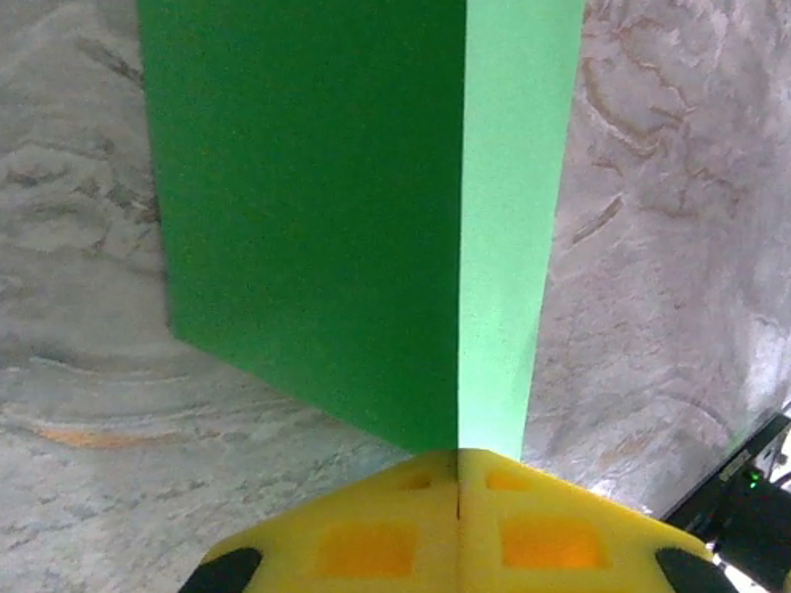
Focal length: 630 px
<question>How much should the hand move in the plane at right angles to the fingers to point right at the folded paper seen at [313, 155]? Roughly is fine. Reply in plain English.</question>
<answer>Getting the TCP in line with the folded paper seen at [313, 155] takes 17 millimeters left and 50 millimeters up.</answer>
